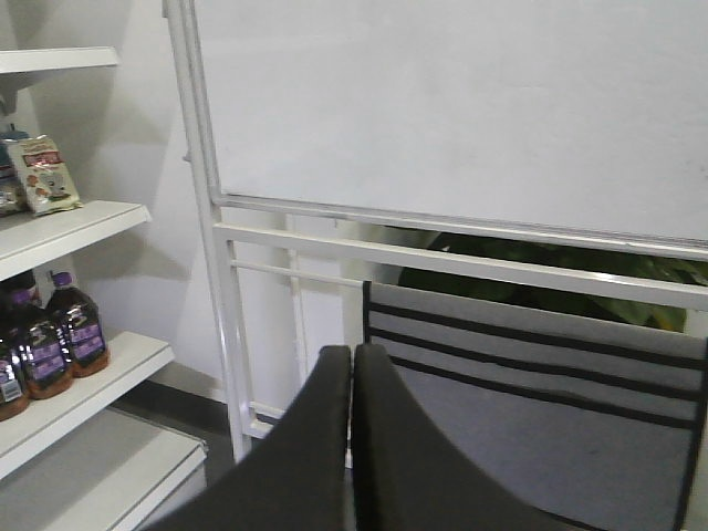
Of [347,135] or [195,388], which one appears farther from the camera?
[195,388]

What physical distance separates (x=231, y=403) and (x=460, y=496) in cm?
92.6

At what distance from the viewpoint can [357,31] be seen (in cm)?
63.4

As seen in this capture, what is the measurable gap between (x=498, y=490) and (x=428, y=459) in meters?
0.010

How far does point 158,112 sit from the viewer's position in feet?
4.084

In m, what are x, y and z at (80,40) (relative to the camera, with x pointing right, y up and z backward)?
(-0.640, 0.493, -1.264)

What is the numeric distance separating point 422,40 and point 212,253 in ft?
1.465

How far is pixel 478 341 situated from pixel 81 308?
0.758m

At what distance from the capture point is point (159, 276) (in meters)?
1.432

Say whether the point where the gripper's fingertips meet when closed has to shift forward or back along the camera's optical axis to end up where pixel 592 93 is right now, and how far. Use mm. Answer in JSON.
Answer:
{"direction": "forward", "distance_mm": 428}

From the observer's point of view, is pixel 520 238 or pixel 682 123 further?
pixel 520 238

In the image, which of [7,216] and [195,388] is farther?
[195,388]

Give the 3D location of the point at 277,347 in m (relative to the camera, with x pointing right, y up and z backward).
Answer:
(-0.185, -0.225, -1.276)

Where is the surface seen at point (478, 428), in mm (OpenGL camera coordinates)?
(168, -242, -750)

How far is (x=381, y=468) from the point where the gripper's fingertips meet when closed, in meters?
0.049

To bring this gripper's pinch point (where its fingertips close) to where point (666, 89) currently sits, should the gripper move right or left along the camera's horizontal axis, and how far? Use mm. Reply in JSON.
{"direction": "right", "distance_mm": 294}

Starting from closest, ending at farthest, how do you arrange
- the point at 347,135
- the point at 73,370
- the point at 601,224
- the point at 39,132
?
the point at 601,224
the point at 347,135
the point at 73,370
the point at 39,132

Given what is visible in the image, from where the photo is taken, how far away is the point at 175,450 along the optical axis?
115.7 centimetres

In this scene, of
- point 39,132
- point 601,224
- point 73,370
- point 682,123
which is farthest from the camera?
point 39,132

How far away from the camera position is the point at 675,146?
0.534 m

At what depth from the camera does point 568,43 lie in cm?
54.1

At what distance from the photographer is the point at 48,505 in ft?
3.329

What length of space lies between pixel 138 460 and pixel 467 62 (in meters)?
0.998

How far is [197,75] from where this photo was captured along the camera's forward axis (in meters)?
0.736

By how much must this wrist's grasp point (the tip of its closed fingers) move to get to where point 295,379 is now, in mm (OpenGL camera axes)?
(-142, -272, -1166)

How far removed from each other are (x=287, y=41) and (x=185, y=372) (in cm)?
110.4

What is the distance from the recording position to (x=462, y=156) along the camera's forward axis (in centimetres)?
63.5
